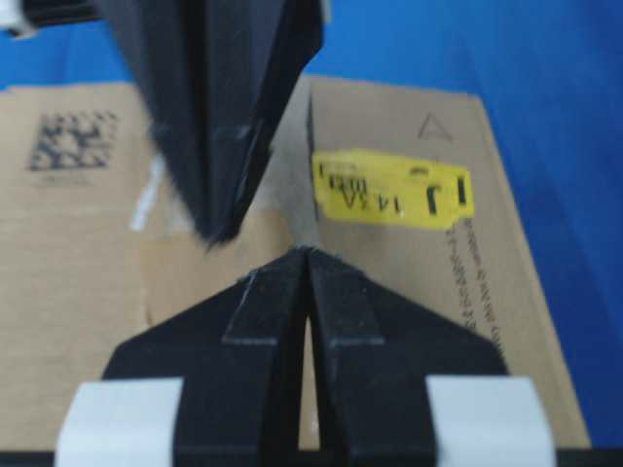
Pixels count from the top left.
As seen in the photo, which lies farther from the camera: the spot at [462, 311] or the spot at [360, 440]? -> The spot at [462, 311]
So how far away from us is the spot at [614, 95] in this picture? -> Roughly 447 mm
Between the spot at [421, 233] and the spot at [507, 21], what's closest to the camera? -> The spot at [421, 233]
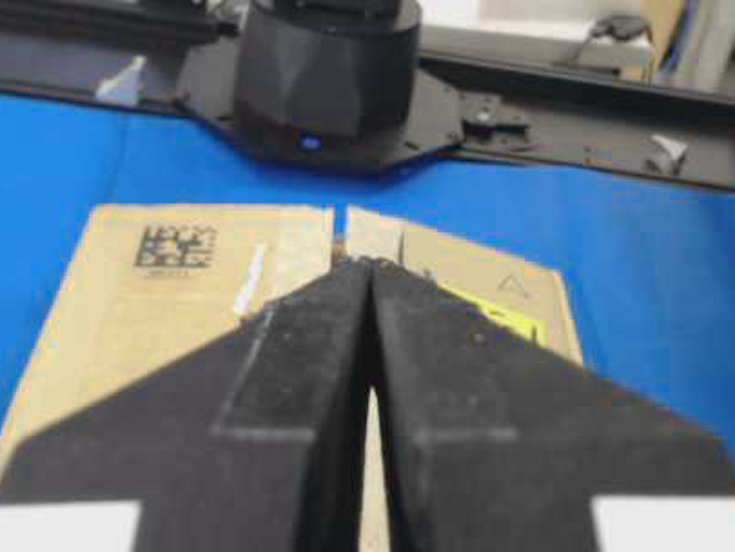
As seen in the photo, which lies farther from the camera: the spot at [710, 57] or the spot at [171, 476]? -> The spot at [710, 57]
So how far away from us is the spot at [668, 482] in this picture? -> Roughly 89 mm
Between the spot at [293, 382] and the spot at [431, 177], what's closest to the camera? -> The spot at [293, 382]
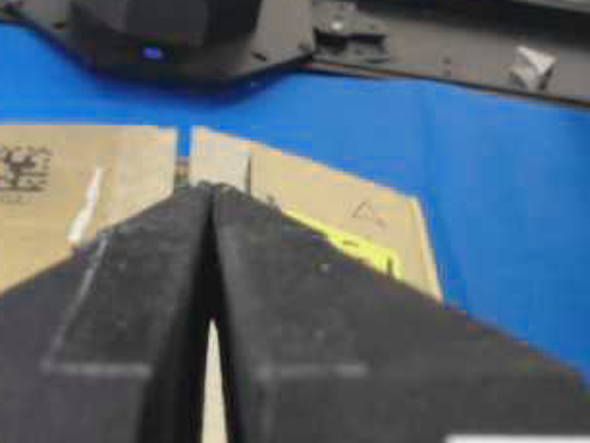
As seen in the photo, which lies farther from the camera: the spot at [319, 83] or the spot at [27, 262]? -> The spot at [319, 83]
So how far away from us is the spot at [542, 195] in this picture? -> Roughly 761 mm
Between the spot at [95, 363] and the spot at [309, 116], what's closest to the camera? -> The spot at [95, 363]
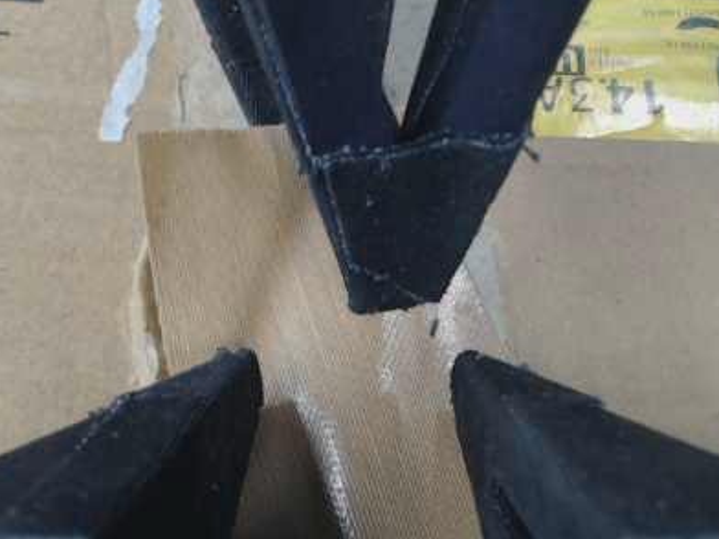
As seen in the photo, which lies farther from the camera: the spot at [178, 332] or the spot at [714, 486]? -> The spot at [178, 332]
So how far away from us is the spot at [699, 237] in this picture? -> Roughly 194 mm
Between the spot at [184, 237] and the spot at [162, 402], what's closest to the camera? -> The spot at [162, 402]
